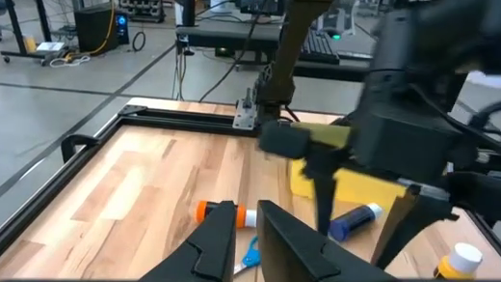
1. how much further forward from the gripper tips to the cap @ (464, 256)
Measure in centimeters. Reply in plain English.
In the pointing direction, the distance still to close between the jaws and the cap @ (464, 256) is 18.5cm.
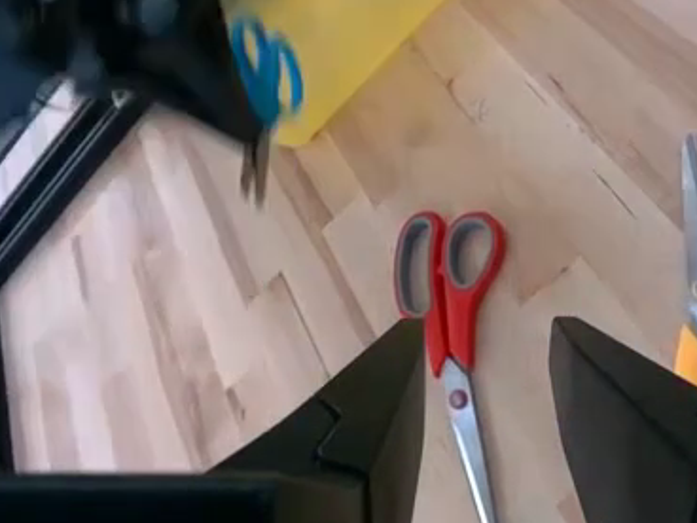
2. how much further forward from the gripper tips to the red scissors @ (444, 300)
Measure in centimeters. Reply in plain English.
In the pointing direction, the distance still to close between the jaws and the red scissors @ (444, 300) is 23.0cm.
